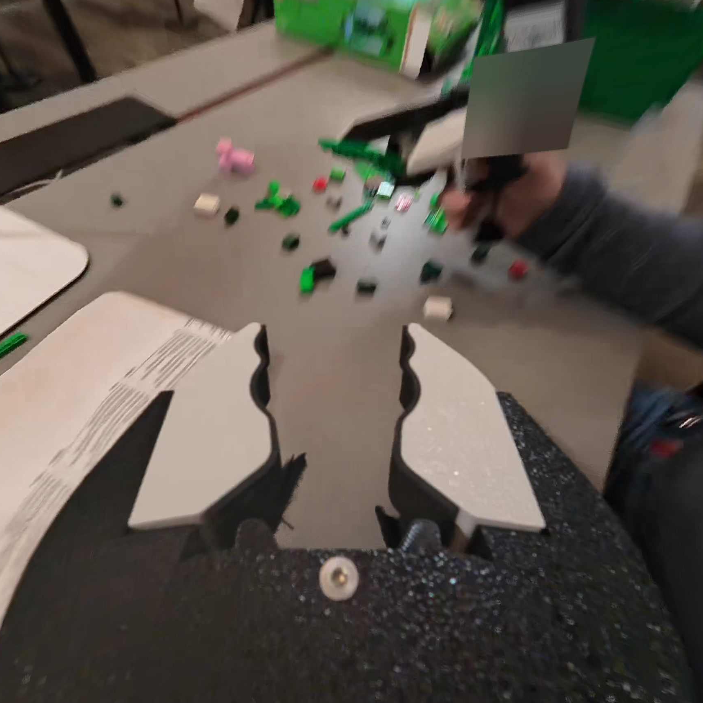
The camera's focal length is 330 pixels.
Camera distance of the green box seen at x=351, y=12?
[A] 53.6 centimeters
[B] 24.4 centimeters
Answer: A
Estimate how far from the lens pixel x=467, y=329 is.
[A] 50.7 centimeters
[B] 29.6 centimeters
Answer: B
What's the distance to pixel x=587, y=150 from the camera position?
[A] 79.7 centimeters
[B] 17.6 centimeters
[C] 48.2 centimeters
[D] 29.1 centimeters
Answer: C
